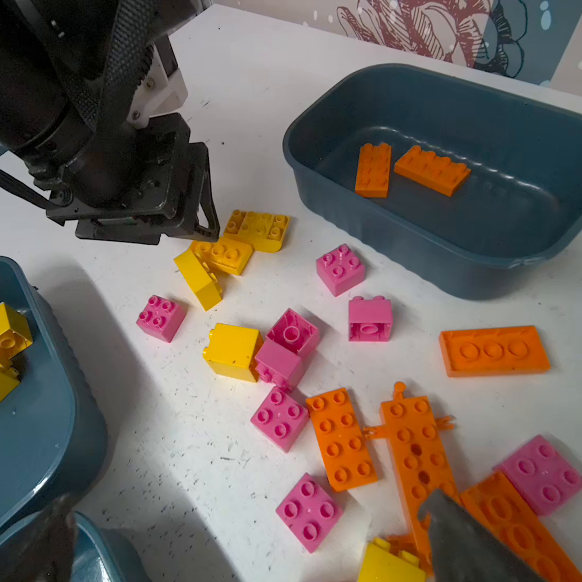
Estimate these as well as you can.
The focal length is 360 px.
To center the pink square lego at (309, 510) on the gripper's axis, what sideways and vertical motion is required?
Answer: 3.8 cm to the right, then 12.4 cm down.
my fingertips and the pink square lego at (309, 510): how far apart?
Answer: Approximately 15.7 cm.
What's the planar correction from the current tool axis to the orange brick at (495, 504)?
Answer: 14.8 cm to the right, then 10.8 cm down.
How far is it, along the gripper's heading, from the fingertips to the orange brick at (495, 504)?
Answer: Approximately 8.0 cm.
